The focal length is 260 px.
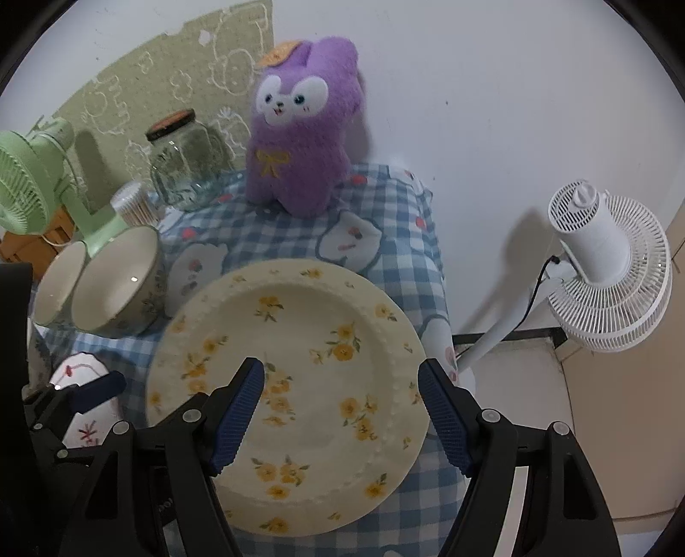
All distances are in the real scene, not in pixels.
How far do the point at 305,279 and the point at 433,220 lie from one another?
0.34 meters

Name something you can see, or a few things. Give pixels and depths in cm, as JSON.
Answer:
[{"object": "yellow plate", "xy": [295, 343], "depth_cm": 20.2}, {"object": "bench", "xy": [385, 223], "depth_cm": 28.1}]

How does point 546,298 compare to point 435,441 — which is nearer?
point 435,441

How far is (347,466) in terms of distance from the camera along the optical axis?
136 millimetres

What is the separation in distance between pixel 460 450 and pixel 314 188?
270 millimetres

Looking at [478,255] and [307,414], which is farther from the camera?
[478,255]

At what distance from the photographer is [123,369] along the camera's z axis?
0.19m

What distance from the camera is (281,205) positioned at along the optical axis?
0.31 m

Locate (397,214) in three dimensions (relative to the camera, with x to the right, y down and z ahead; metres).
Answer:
(0.066, -0.093, 0.292)

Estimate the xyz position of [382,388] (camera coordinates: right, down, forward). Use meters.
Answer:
(0.027, 0.062, 0.166)

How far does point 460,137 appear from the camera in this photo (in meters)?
0.32

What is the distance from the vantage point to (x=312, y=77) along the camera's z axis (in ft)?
0.66

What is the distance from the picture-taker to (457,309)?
2.348 ft

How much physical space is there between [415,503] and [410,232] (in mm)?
255

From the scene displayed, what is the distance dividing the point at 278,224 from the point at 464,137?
30.1 cm

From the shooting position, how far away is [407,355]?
169 millimetres

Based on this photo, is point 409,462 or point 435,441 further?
point 435,441

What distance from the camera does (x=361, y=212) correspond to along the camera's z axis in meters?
0.30
